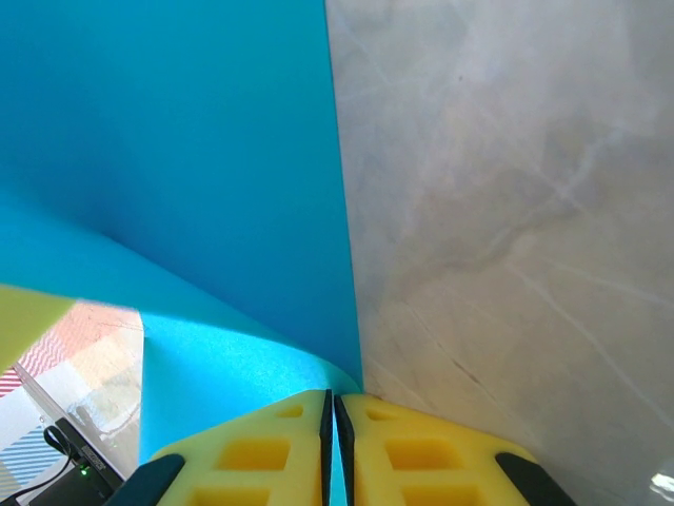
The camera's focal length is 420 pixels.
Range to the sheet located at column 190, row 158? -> I'd say 8.2 cm.
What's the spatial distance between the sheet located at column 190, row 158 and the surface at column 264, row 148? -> It comes to 2.2 cm.
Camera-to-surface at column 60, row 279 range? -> 10.8 cm, roughly.
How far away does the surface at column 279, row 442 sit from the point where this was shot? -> About 6.8 cm from the camera.
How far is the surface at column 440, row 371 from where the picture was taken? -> The camera is 6.9 cm from the surface at column 440, row 371.
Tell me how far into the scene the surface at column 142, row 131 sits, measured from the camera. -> Somewhere near 8.8 cm.
